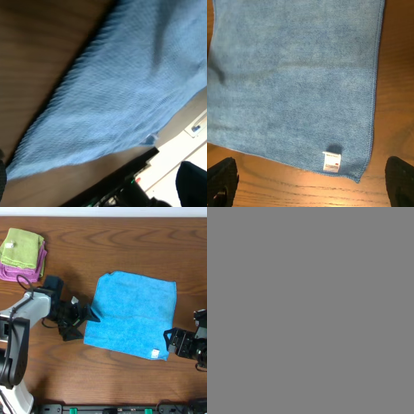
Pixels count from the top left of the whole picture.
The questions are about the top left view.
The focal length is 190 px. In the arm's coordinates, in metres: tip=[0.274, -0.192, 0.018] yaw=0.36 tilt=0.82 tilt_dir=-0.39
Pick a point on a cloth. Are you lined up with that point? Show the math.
Cloth: at (134, 86)
Going straight down, the gripper lands at: (55, 126)
Error right in the image ~ 0.066 m
Error up in the image ~ -0.010 m (measured parallel to the ground, though from here the point appears above the landing spot)
Image right, in the arm's axes = (cos(yaw), sin(yaw)) = (cos(0.36), sin(0.36)) = (0.936, 0.352)
Image up, in the arm's axes = (-sin(yaw), cos(yaw)) = (-0.352, 0.936)
Move = error right * image right + error up * image up = 0.066 * (0.936, 0.352) + (-0.010) * (-0.352, 0.936) = (0.065, 0.014) m
Goal = tip + move = (0.274, -0.192) + (0.065, 0.014) = (0.339, -0.178) m
Distance to move = sqrt(0.065**2 + 0.014**2) = 0.066 m
Lined up (within 0.02 m)? 0.066 >= 0.02, so no
